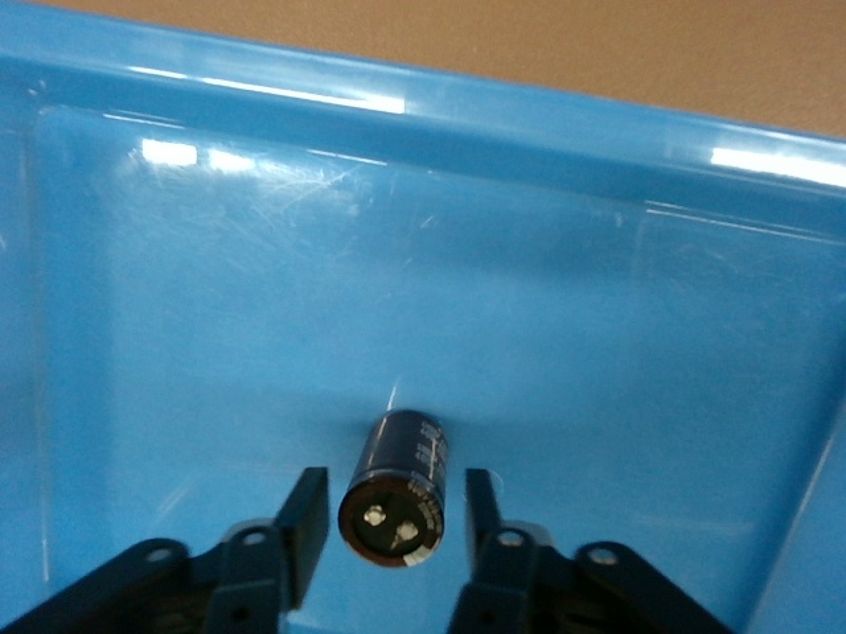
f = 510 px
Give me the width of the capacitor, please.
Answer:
2.7 cm.
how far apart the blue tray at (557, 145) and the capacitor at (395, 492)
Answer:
10.2 cm.
